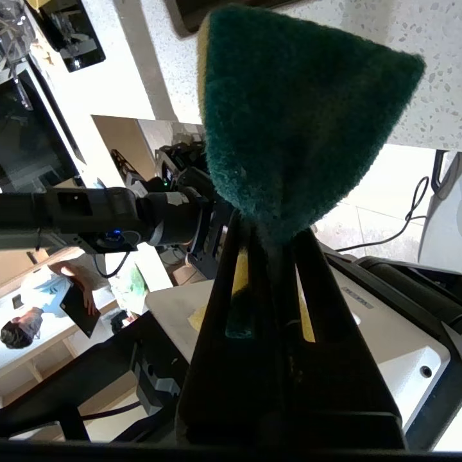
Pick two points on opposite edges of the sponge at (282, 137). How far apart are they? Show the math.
Actual size: about 4.9 cm
Opposite edges: (254, 223), (320, 25)
Size in pixels = sqrt((320 - 254)^2 + (223 - 25)^2) = 209 px
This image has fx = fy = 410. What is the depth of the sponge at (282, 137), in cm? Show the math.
Distance = focal length * actual size / size in pixels = 410 * 4.9 / 209 = 9.6 cm
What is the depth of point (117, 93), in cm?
72.9
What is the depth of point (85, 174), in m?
1.440
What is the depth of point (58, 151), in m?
1.382
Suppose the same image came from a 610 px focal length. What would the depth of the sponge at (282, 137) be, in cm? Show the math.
Distance = focal length * actual size / size in pixels = 610 * 4.9 / 209 = 14.3 cm
